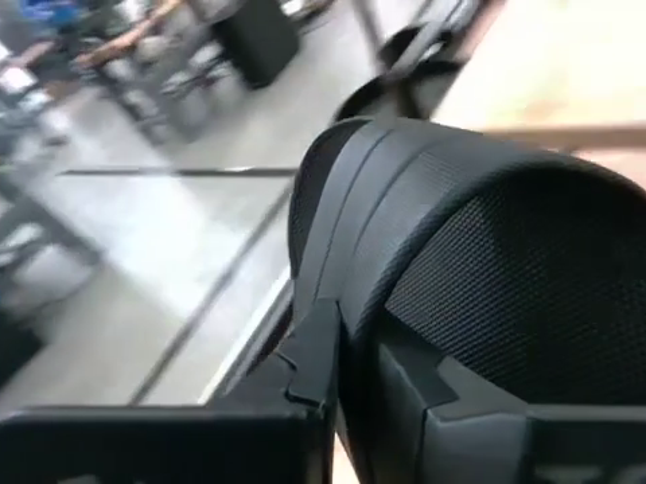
How far does the point at 119,347 lie from the point of view of this shot?
1.91 meters
How far off is the point at 423,289 from whoever took this picture?
0.13 meters
From where this photo was taken, how far away is the point at 214,187?
2.54 meters
Estimate the camera's range to the point at 232,90.
3.59 meters
how far away is the point at 27,133 from the camera in this shot
3.78 meters
How far is the point at 119,347 away from the point at 81,264?
0.95 meters
